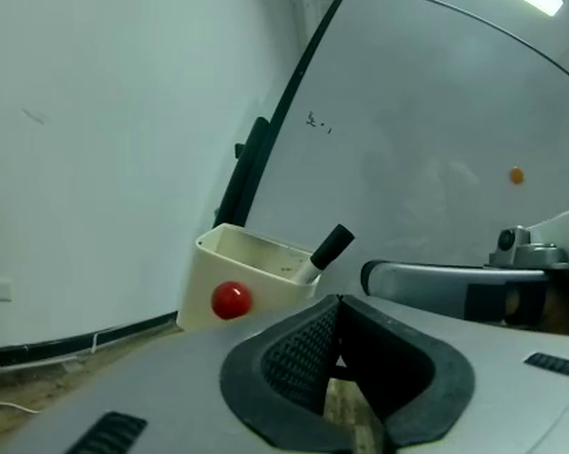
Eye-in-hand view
From the camera's viewpoint, is the marker near x=331, y=244 closer in than the spot at x=440, y=13? True or false? Answer: true
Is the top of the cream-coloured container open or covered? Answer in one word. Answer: Open
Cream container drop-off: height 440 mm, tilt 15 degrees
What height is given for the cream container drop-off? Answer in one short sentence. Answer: The drop-off height is 440 mm.
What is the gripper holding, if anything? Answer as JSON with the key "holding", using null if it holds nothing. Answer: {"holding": null}
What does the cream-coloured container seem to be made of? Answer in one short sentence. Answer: It seems to be made of plastic.
